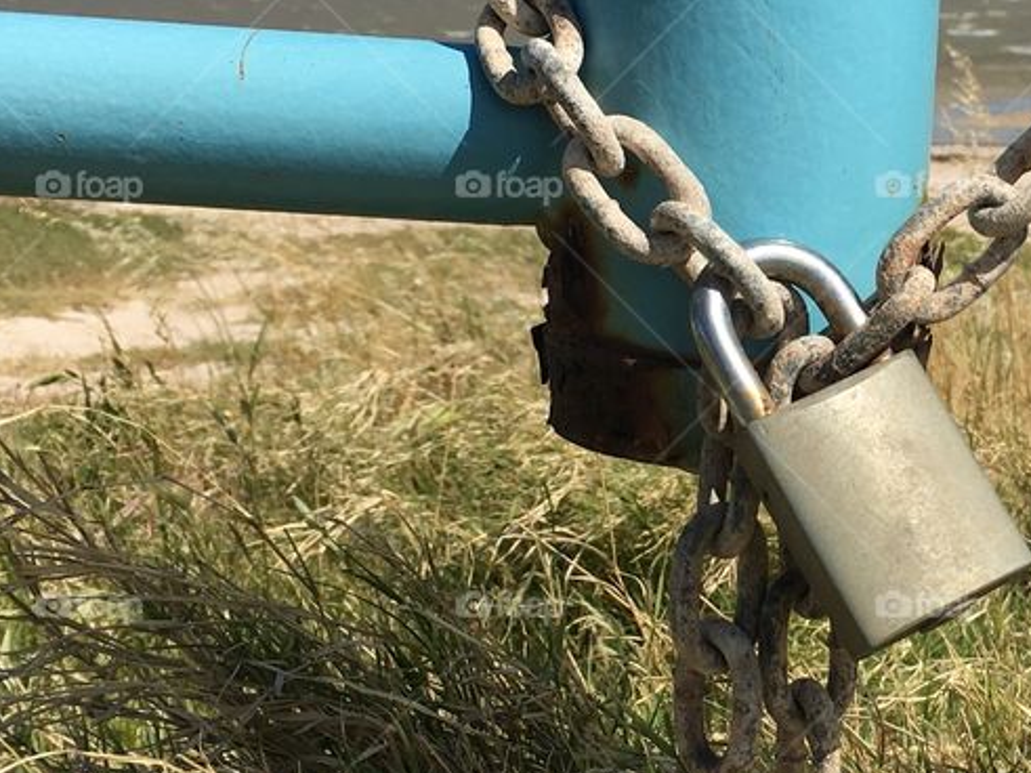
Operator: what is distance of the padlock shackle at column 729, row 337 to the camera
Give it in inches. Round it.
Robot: It's roughly 23 inches from the lens.
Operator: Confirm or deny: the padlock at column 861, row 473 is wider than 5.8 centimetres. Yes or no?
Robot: no
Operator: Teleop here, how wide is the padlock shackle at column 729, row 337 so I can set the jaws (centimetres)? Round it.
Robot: It's about 3 centimetres across.
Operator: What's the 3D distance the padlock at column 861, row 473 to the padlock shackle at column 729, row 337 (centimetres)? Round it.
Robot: About 4 centimetres apart.
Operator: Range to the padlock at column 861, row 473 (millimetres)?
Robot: Approximately 578 millimetres.
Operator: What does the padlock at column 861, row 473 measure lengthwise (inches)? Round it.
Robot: Roughly 3 inches.
